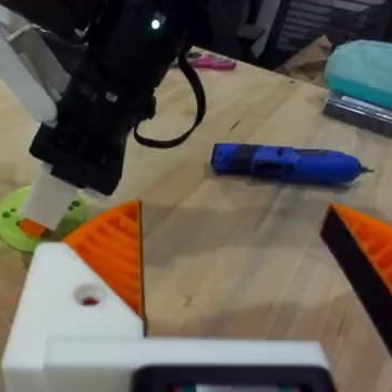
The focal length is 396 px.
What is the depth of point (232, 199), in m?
0.494
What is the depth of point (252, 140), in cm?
62.6
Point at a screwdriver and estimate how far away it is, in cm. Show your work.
Pixel: (283, 161)
Edges: (289, 183), (292, 147)
Size in pixels = √((292 − 289)² + (183 − 147)²) = 36 px
True size ≈ 4.8 cm
Depth = focal length × true size ÷ size in pixels = 396 × 4.8 ÷ 36 = 52.8 cm
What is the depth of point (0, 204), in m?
0.399
